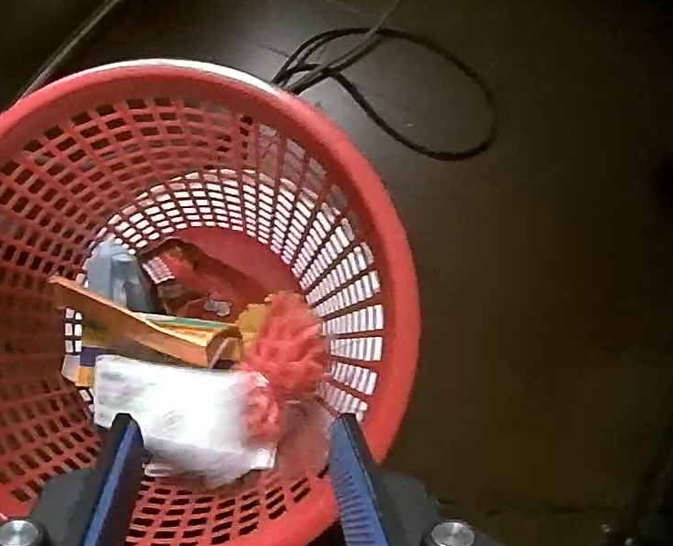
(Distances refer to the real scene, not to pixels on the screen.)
the point at <648, 72> ↔ the point at <491, 223> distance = 37.8cm.
true distance the point at <80, 150> to the point at <3, 189> = 4.2cm.
the point at <648, 72> observed depth = 70.5cm.
